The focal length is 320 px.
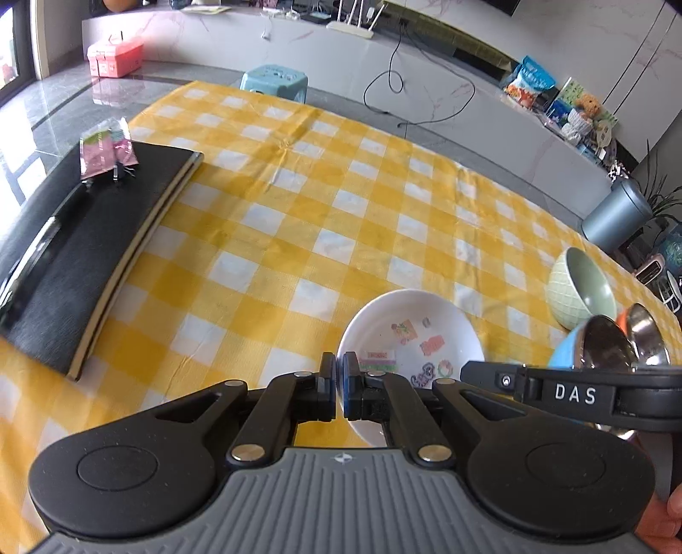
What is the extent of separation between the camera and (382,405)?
0.099 metres

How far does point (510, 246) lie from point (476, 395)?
30.1cm

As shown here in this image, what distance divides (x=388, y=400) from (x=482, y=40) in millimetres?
1673

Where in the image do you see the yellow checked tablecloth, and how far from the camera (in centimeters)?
(298, 221), 26.4 centimeters

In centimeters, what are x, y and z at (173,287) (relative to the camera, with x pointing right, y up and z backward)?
(-11.9, -0.2, -20.2)

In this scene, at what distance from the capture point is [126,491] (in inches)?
1.55

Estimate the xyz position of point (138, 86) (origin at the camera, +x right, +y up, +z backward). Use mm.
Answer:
(-952, 928, -1041)

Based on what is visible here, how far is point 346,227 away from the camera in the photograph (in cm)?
27.5

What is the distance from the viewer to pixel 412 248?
0.284m

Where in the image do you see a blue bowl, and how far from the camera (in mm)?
[567,347], 198 mm

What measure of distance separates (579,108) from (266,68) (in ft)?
4.921

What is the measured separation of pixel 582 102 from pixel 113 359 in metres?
1.904

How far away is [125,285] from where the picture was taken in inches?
7.53

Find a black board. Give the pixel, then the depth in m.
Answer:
[85, 247], 0.171 m

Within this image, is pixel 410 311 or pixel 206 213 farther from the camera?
pixel 206 213

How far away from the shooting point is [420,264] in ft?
0.905

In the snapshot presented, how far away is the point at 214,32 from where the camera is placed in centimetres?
104.1

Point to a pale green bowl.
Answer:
(582,287)

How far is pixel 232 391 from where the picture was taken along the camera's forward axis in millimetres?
87

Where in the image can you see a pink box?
(114, 55)

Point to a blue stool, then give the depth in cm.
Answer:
(275, 81), 92.8 cm

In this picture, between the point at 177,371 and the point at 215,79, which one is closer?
the point at 177,371

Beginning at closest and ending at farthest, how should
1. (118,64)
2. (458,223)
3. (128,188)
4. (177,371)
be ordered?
(177,371) → (128,188) → (458,223) → (118,64)
